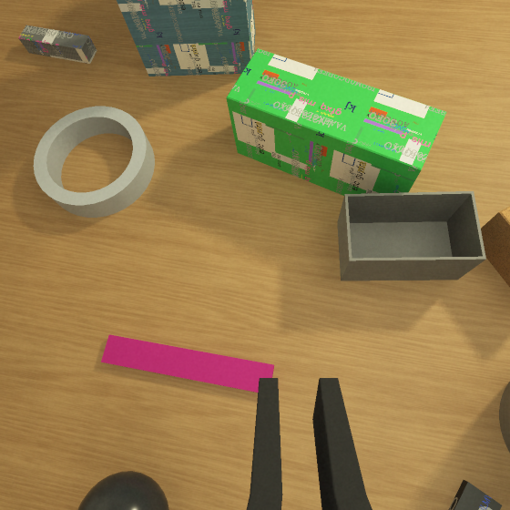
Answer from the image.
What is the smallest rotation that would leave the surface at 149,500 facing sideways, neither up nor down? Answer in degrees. 26
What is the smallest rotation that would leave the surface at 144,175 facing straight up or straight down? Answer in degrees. 90
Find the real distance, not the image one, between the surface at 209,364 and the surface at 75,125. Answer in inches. 10
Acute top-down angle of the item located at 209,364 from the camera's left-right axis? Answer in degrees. 10
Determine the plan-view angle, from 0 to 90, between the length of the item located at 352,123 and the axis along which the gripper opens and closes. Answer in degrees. 27
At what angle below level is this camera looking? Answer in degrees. 70
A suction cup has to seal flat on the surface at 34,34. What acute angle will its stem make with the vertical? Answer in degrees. 0
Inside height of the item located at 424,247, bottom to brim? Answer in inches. 2
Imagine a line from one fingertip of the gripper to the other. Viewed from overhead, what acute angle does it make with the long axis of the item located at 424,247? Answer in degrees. 1
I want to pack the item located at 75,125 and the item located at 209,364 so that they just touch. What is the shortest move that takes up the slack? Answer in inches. 4
